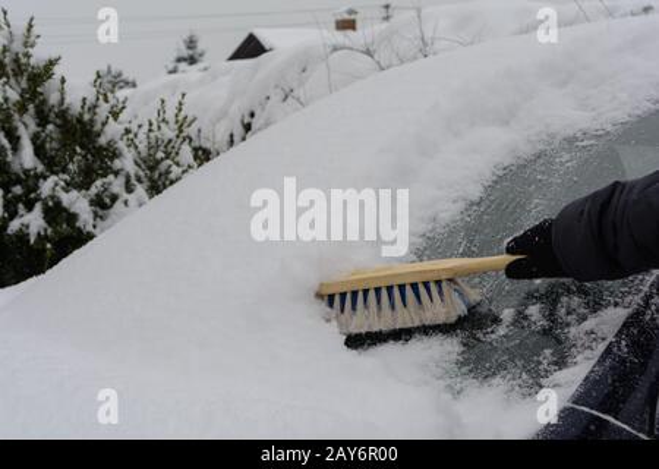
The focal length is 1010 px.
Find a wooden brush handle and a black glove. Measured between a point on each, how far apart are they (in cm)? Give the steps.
Wooden brush handle: pixel (416, 273), depth ≈ 144.2 cm
Black glove: pixel (535, 254), depth ≈ 131.8 cm
Offset in the image plane ≈ 14.7 cm
Depth offset = 144.2 - 131.8 = 12.4 cm
Total distance = sqrt(offset in the image plane^2 + depth offset^2) = sqrt(14.7^2 + 12.4^2) = 19.2 cm
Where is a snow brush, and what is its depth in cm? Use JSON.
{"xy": [404, 298], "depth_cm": 143.9}
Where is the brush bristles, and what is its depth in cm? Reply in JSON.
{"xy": [401, 307], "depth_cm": 142.1}
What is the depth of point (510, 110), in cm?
164.0
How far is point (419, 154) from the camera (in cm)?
159.8
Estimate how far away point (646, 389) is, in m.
1.13
